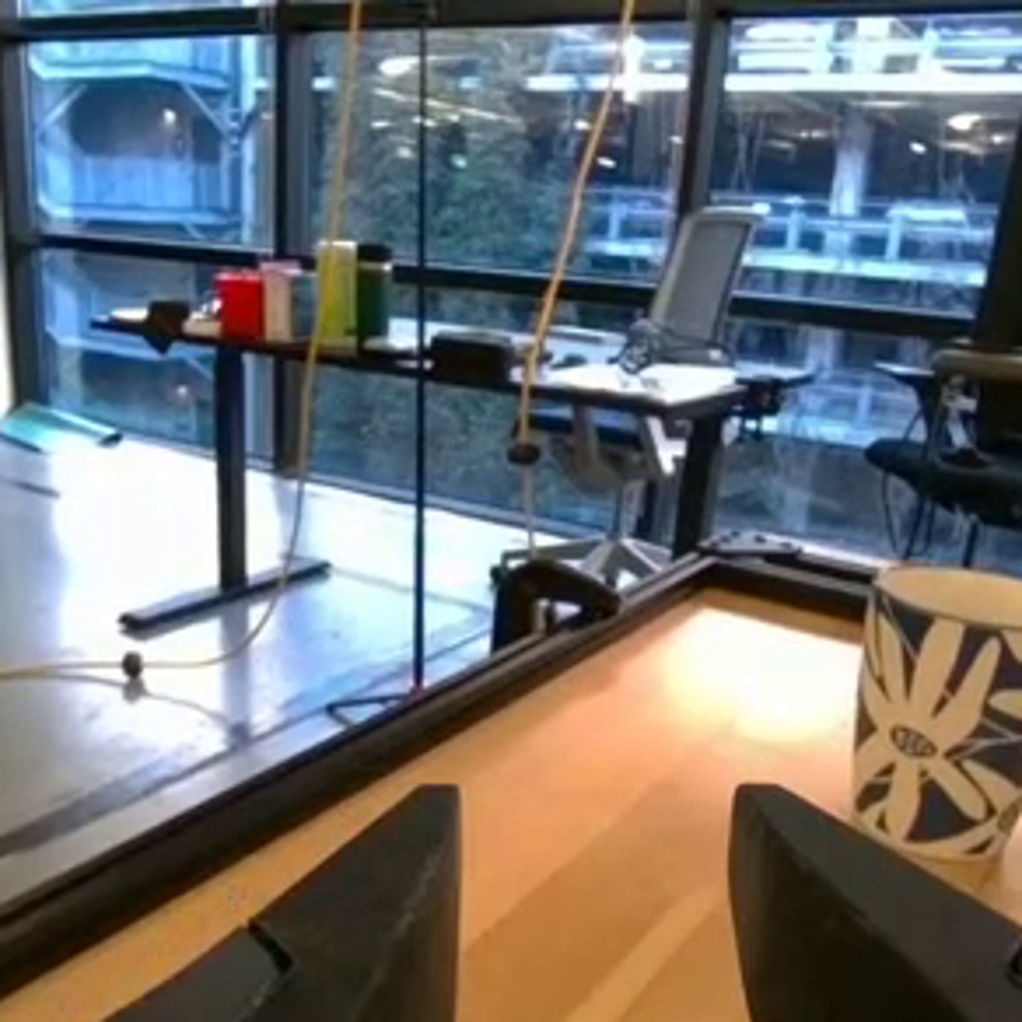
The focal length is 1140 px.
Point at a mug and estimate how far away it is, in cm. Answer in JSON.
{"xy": [985, 645], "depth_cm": 43.8}
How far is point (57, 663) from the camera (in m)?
2.642
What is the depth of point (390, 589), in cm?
329.6
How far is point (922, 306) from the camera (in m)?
3.041
